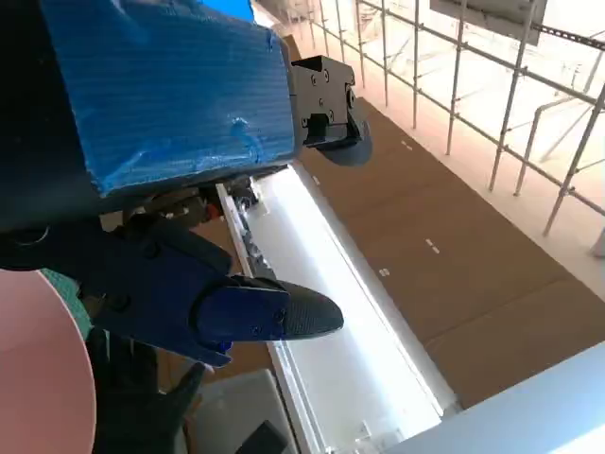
The depth of the surface at (564, 171) is 2.77 m.
The distance from the camera to the surface at (428, 68) is 3.74 m.
Between the surface at (554, 284) and the surface at (199, 198), the one that lies farther from the camera is the surface at (199, 198).
The distance between the lens and the surface at (245, 415) is 1.50 m.
The range from the camera to the surface at (422, 77) is 3.79 m.
